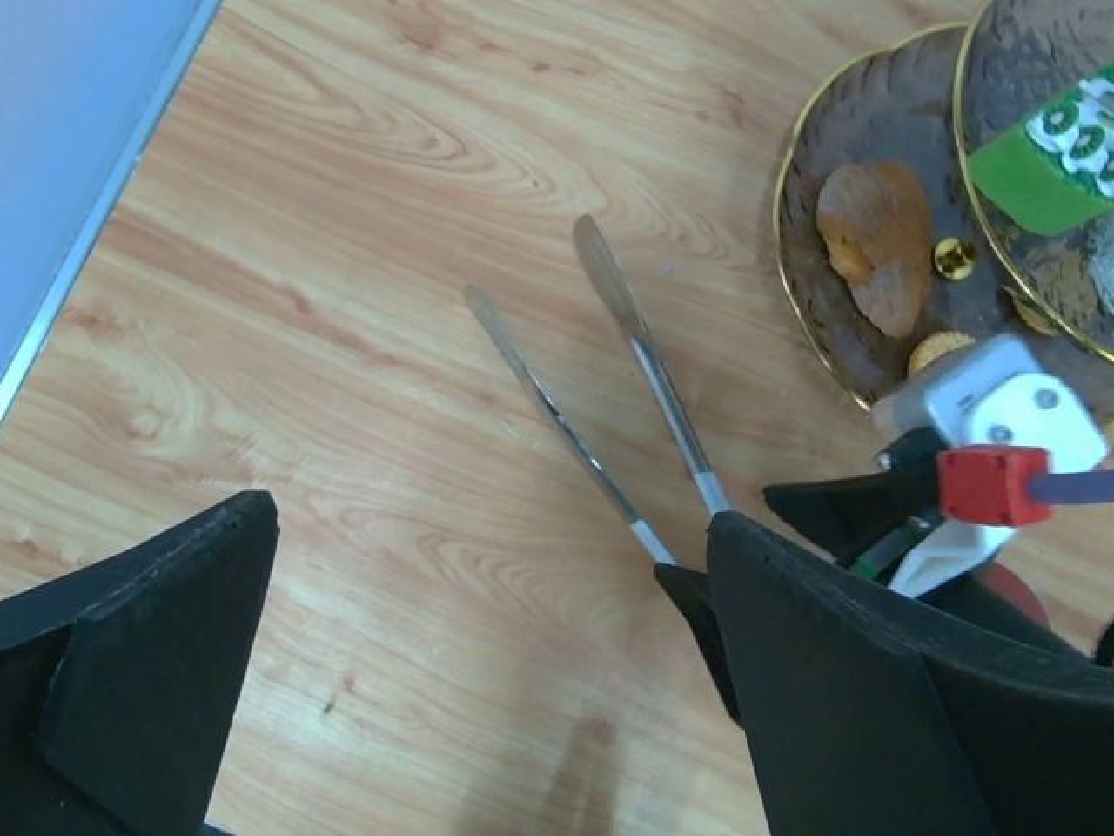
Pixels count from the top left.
I'd like the distance from the camera to the thin metal utensil @ [483, 309].
406 mm
With the gripper opened to 70 mm, will the brown pastry @ [872, 218] fit between the fingers? True or false?
True
How far does the camera sit from the brown pastry @ [872, 218]?
401 mm
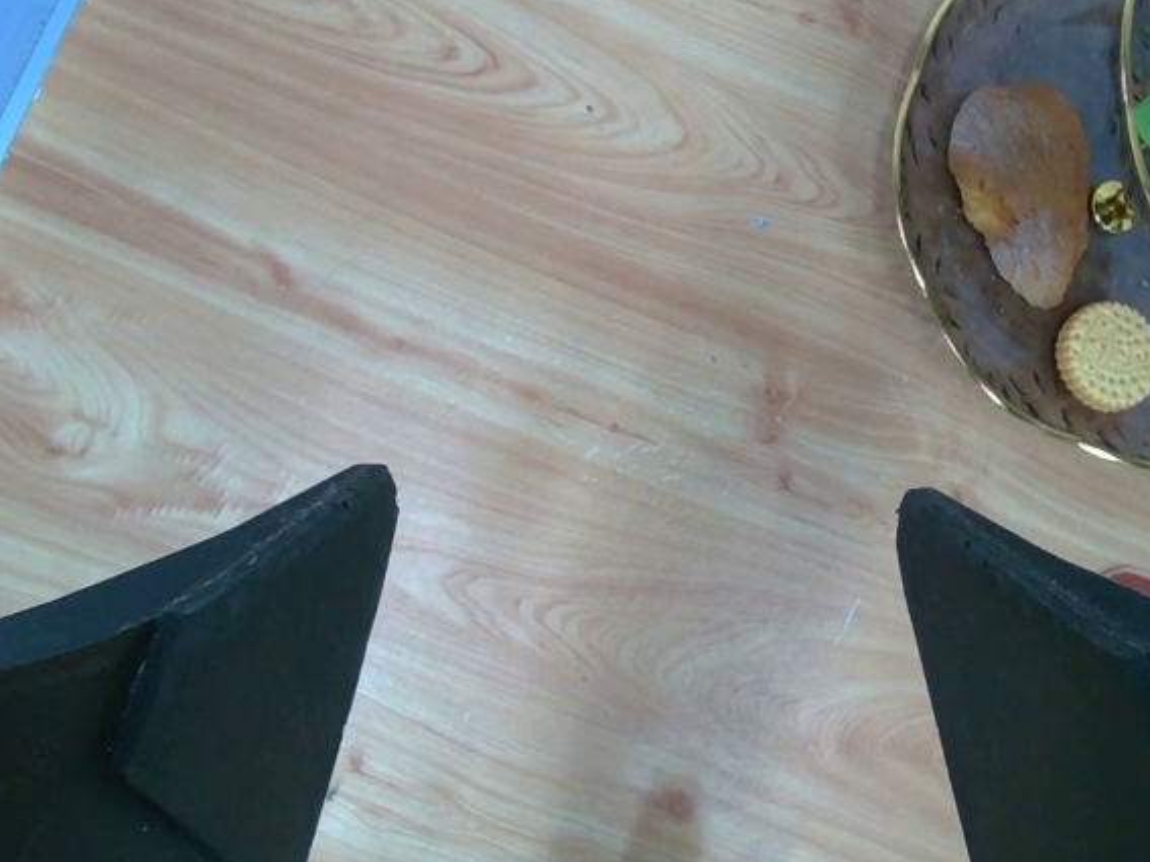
I'd like the distance from the camera to the brown pastry @ [1017, 132].
368 mm
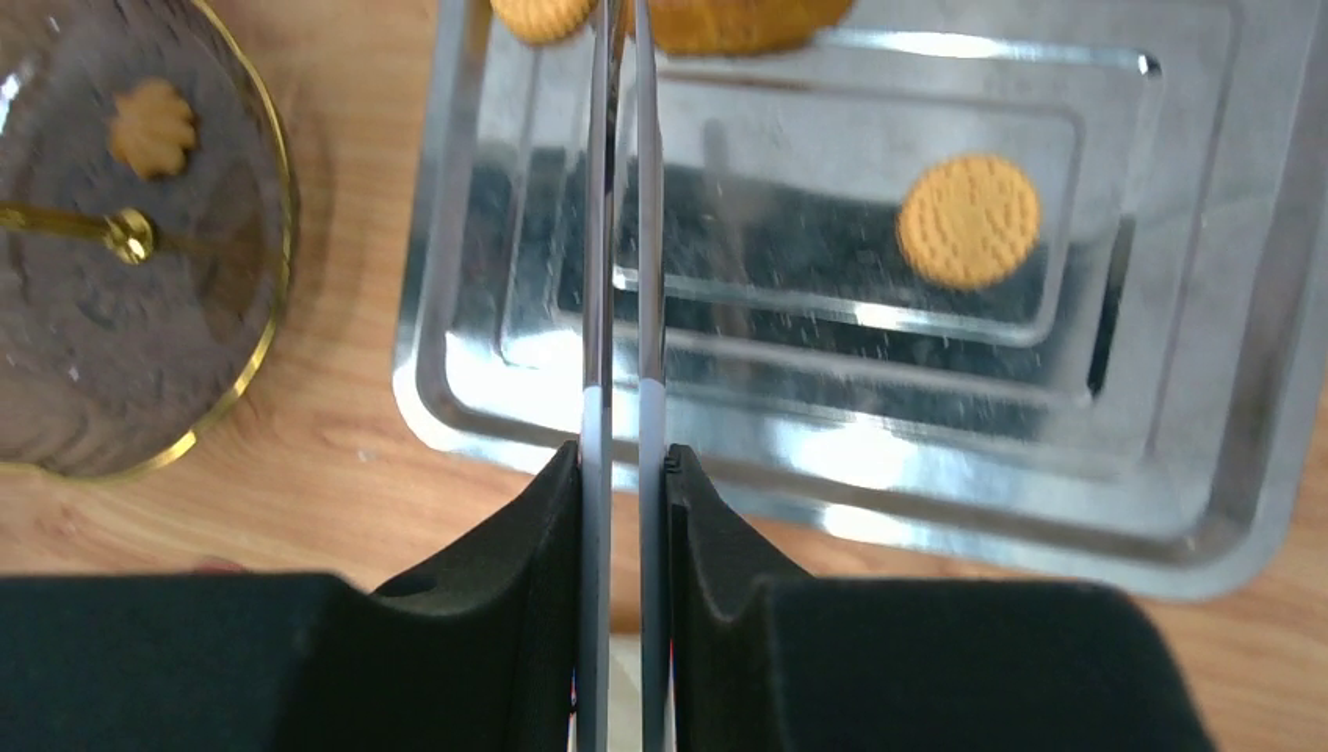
I'd like the distance from the camera to the brown pastry @ [154, 137].
316 mm
